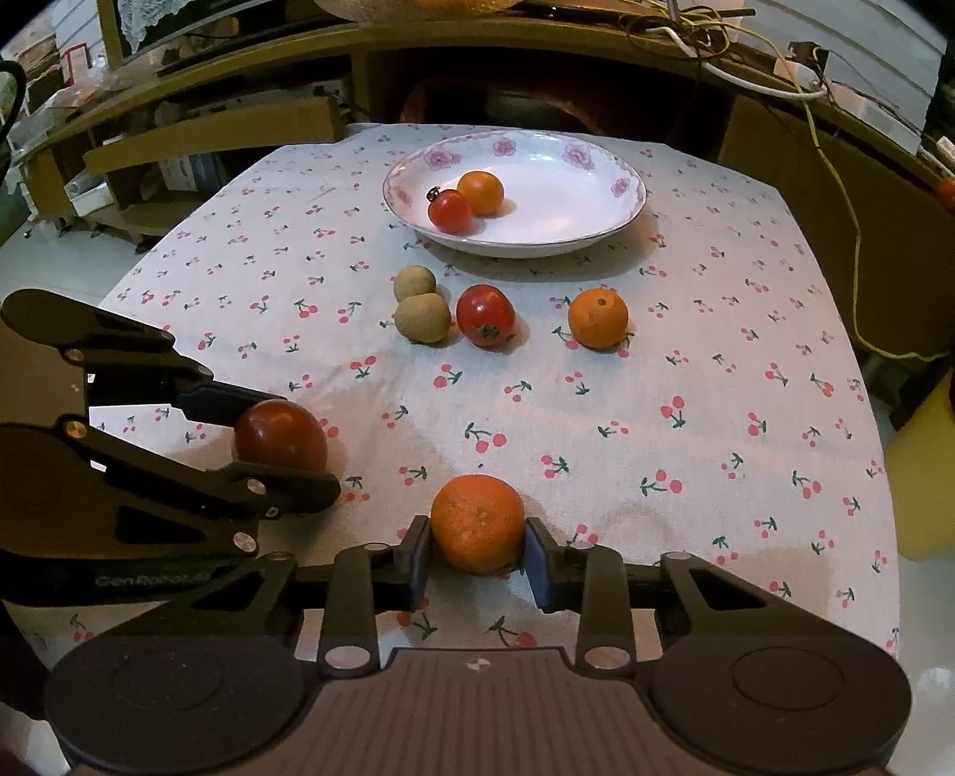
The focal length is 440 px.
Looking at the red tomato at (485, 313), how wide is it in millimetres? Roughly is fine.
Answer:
33
